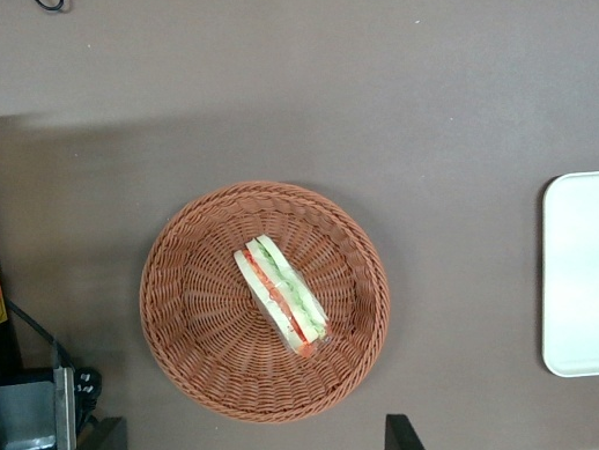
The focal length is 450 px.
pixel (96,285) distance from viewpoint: 588 millimetres
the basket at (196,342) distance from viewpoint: 579 millimetres
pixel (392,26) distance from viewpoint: 533 millimetres
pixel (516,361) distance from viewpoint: 574 millimetres
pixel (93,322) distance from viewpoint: 595 millimetres
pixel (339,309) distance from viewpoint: 563 millimetres
